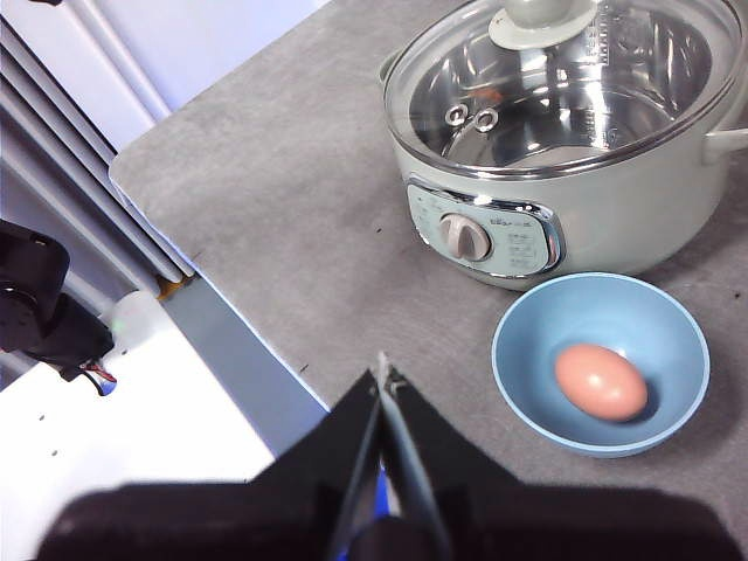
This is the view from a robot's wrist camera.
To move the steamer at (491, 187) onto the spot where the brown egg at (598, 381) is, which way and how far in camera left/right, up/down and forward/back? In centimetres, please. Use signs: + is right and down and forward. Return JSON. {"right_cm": 6.7, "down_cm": 12.1, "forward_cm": 0.1}
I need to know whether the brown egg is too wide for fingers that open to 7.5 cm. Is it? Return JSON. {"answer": false}
